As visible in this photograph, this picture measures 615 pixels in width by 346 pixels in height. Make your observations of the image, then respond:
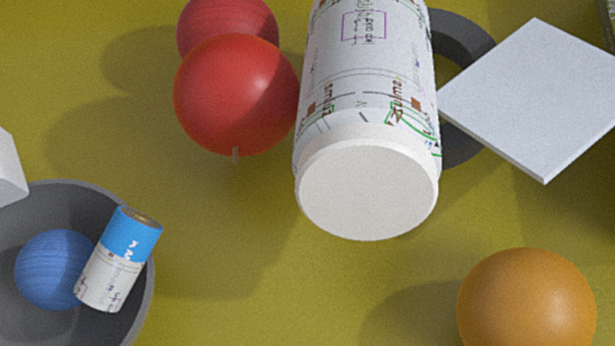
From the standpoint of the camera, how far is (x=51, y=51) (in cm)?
53.4

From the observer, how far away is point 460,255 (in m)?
0.42

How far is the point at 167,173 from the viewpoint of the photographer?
0.48m

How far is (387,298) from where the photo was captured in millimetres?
418

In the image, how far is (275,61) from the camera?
40.3 centimetres

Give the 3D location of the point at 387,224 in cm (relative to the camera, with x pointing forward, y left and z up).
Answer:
(34.8, -3.8, -2.4)

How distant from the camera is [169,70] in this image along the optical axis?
514 mm

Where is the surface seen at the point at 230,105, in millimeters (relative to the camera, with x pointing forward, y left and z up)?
(391, 41, 36)

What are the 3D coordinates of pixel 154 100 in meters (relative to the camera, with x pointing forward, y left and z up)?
(0.504, 0.103, 0.049)

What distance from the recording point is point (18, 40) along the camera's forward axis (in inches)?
21.37

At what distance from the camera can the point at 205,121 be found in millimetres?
398

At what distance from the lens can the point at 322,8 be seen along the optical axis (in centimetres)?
41.0
